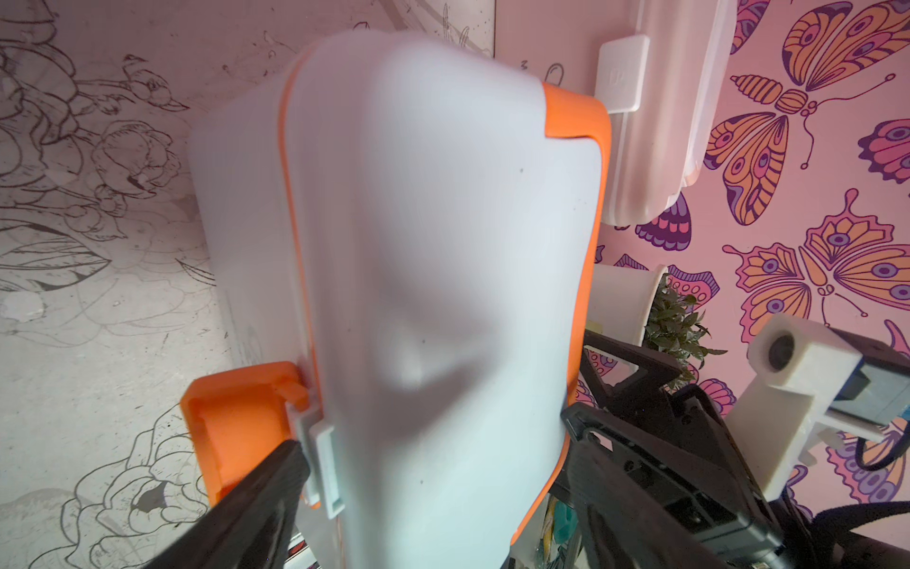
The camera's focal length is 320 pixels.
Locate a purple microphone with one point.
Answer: not visible
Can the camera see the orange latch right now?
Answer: yes
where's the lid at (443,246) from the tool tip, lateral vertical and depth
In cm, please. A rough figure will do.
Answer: right by 0 cm, up by 6 cm, forward by 1 cm
